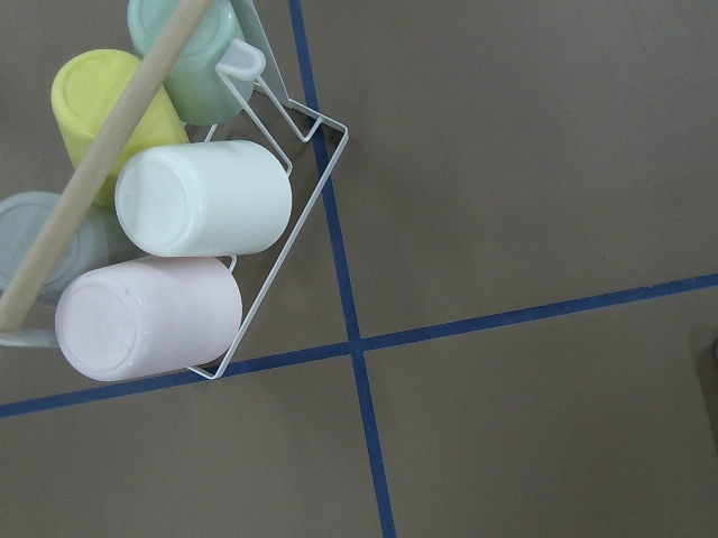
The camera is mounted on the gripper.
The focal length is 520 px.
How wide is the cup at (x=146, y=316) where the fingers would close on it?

That'd be about 61 mm.

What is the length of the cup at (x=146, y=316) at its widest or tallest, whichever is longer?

That's around 101 mm.

